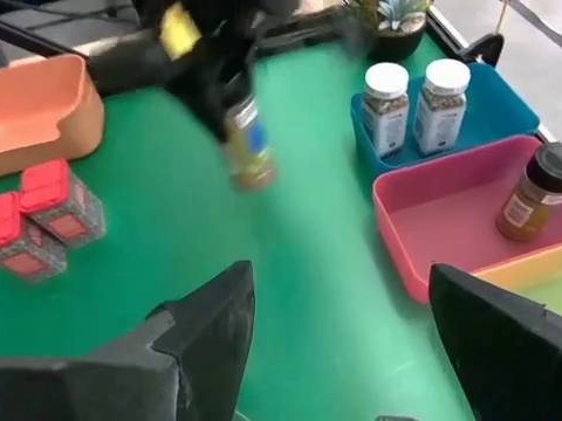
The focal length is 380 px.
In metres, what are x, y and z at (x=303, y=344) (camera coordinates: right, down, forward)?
(0.023, 0.130, 0.367)

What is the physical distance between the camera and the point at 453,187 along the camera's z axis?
0.421m

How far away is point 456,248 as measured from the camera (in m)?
0.394

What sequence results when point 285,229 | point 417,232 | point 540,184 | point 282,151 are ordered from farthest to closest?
point 282,151, point 285,229, point 417,232, point 540,184

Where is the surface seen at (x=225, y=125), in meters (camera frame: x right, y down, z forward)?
(-0.044, -0.068, 0.309)

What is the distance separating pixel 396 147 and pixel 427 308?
20.3 cm

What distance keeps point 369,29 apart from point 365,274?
1.181 ft

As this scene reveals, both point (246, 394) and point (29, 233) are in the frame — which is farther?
point (29, 233)

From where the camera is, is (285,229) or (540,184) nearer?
(540,184)

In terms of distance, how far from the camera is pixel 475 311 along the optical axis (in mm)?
80

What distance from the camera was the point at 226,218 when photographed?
1.531 ft

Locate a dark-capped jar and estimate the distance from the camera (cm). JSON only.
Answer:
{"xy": [537, 188], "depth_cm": 32.5}

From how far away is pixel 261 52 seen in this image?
2.099 ft

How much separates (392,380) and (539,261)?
0.168m

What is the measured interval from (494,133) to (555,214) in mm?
138

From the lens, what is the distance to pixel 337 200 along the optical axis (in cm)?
45.6

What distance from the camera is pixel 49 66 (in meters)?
0.573

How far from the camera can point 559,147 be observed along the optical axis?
32.0cm
